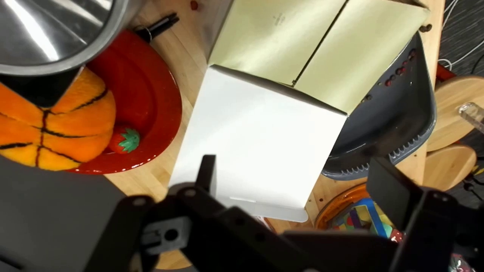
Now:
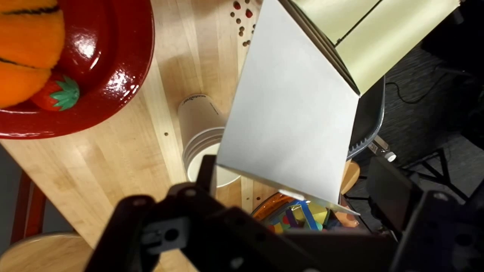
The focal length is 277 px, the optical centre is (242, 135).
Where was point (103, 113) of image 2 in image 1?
[159, 148]
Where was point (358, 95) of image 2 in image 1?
[345, 114]
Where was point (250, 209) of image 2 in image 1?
[315, 210]
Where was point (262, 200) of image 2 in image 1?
[326, 201]
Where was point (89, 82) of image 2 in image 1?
[145, 127]
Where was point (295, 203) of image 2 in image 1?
[359, 203]
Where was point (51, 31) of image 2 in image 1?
[102, 109]
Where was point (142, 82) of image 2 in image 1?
[179, 122]
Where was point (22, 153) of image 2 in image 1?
[118, 180]
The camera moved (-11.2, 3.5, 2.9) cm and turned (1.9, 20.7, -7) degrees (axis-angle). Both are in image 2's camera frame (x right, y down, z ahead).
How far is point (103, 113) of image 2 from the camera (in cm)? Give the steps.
Same point in image 1: (159, 148)
Lens distortion: small
Corrected for the turn = (159, 148) rotated by (-1.9, -20.7, 7) degrees = (28, 142)
Parallax in x = 28 - 103 = -75 px
Pixels from centre = 28 - 242 = -214 px
Depth = (focal length · move right - pixels from centre · move ahead) / parallax = (277 · (-11.2) - (-214) · 2.9) / (-75) = (-3102.4 - (-620.6)) / (-75) = -2481.8 / (-75) = 33.1 cm
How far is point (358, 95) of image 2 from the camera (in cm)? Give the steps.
Same point in image 1: (345, 114)
Lens distortion: small
Corrected for the turn = (345, 114) rotated by (-1.9, -20.7, 7) degrees = (242, 130)
Parallax in x = 242 - 358 = -116 px
Pixels from centre = 242 - 242 = 0 px
Depth = (focal length · move right - pixels from centre · move ahead) / parallax = (277 · (-11.2) - 0 · 2.9) / (-116) = (-3102.4 - 0) / (-116) = -3102.4 / (-116) = 26.7 cm
